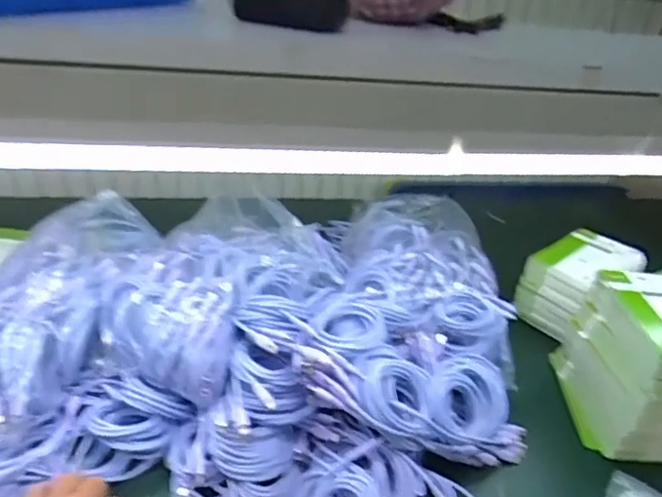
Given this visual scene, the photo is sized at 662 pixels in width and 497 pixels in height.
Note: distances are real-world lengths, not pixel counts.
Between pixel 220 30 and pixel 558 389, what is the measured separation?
631 mm

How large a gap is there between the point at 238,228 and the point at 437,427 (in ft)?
1.484

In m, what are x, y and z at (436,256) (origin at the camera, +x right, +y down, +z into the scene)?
(0.149, 0.012, 0.810)

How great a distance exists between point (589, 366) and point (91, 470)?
583mm

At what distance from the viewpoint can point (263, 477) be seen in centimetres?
54.8

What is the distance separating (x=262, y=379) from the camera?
0.562 m

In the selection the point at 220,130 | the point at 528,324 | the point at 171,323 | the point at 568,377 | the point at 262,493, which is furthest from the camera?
the point at 528,324

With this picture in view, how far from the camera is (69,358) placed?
0.605 metres

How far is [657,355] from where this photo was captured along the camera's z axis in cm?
59.6

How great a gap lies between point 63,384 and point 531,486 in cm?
50.7

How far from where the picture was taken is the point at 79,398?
600 mm

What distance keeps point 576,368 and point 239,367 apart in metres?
0.454

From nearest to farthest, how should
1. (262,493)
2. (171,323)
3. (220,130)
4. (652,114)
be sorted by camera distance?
1. (652,114)
2. (220,130)
3. (262,493)
4. (171,323)

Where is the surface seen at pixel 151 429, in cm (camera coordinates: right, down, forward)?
(-18.6, 18.7, 59.0)

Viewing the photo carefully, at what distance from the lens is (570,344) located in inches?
29.67

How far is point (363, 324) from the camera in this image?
0.627 metres

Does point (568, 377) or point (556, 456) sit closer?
point (556, 456)

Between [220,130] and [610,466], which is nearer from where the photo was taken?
[220,130]

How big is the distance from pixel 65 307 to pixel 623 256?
80.1 centimetres

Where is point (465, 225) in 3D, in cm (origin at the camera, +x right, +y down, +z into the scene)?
(22.5, -3.8, 95.8)

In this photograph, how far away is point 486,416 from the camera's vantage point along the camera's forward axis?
0.629 m

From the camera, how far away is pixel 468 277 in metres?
0.812

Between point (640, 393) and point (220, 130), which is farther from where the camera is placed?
point (640, 393)
